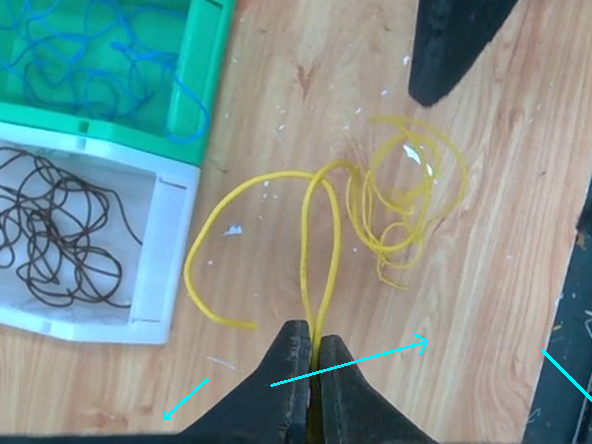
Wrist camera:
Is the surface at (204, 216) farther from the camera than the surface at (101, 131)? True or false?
true

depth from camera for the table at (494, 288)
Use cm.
38.8 cm

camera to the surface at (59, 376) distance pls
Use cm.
43.3 cm

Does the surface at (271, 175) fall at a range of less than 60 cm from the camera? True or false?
true

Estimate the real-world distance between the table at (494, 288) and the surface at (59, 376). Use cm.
31.8 cm

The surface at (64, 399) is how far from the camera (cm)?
43.1 cm

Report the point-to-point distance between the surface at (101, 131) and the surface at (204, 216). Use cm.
9.7 cm

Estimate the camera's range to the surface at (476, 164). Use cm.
39.6 cm

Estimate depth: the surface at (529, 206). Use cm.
38.8 cm

